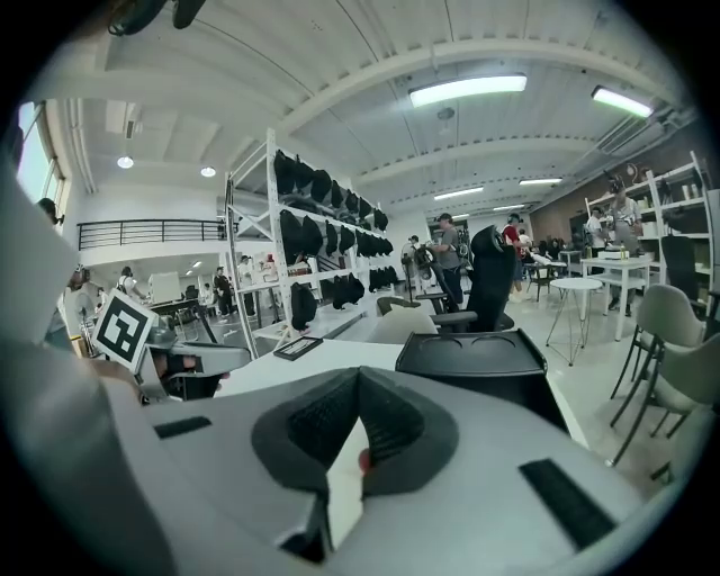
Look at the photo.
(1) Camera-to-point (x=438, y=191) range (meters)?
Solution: 3.94
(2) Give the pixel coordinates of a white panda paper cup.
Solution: Not visible
